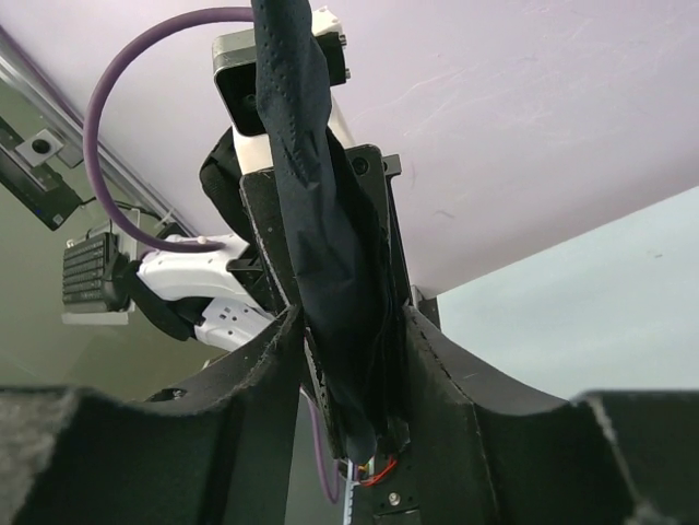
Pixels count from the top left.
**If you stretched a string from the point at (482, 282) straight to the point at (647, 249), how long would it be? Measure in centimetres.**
about 24.6 centimetres

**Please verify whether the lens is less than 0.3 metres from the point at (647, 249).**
no

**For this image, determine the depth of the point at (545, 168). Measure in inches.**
about 26.6 inches

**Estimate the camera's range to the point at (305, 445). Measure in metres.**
about 0.700 metres

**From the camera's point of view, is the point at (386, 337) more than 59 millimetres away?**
yes

